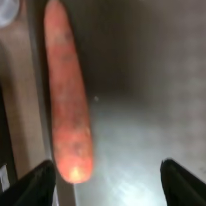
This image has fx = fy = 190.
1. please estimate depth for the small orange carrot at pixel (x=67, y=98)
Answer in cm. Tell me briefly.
I'd say 12.8cm.
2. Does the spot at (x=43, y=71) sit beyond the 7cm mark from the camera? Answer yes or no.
yes
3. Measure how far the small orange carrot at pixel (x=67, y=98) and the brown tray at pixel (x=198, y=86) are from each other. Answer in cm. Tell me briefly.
10.5cm
